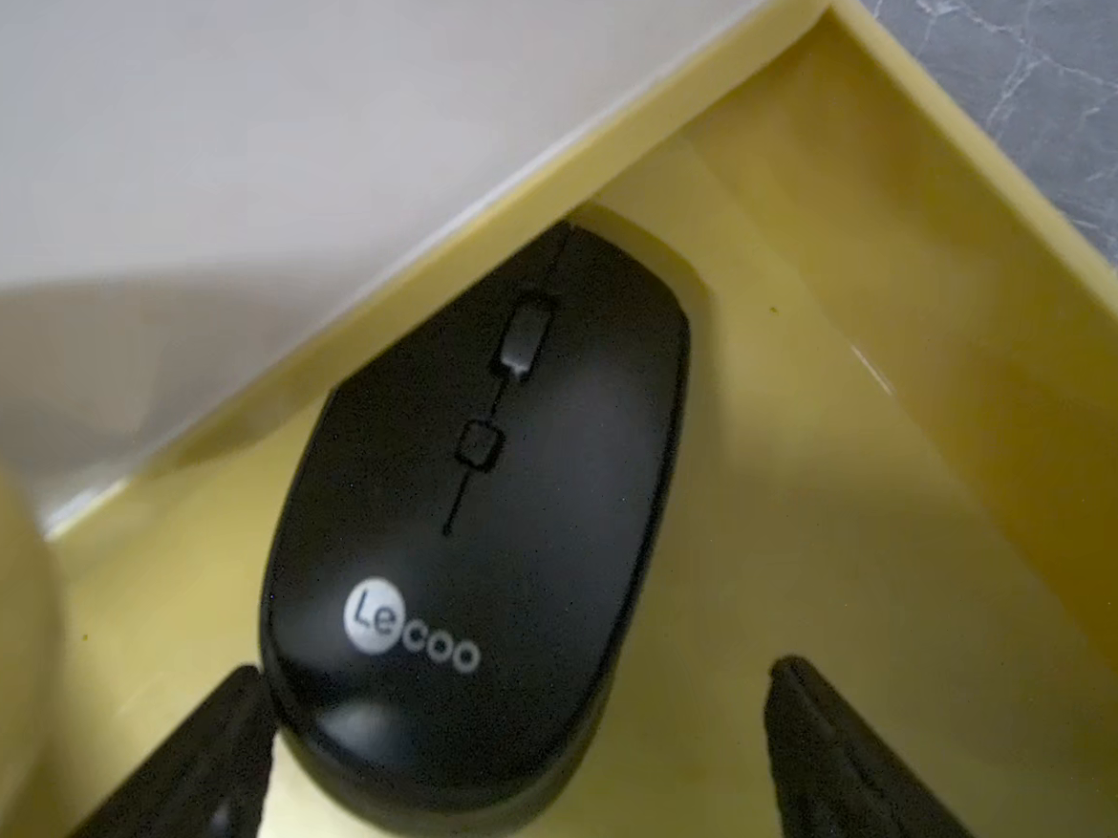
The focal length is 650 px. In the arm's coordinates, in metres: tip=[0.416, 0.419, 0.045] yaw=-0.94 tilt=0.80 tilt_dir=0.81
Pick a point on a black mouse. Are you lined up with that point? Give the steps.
Black mouse: at (483, 480)
Going straight down, the gripper lands at: (507, 710)
Offset right in the picture ≈ -0.002 m
Offset up in the picture ≈ 0.031 m
Picture right, in the arm's axes = (cos(yaw), sin(yaw)) = (cos(-0.94), sin(-0.94)) = (0.590, -0.808)
Picture up, in the arm's axes = (-sin(yaw), cos(yaw)) = (0.808, 0.590)
Move = offset right × picture right + offset up × picture up = -0.002 × (0.590, -0.808) + 0.031 × (0.808, 0.590) = (0.024, 0.020) m
New position = tip + move = (0.416, 0.419) + (0.024, 0.020) = (0.440, 0.439) m
Distance to move = √(0.024² + 0.020²) = 0.031 m
Lined up (within 0.02 m)? 0.031 ≥ 0.02, so no
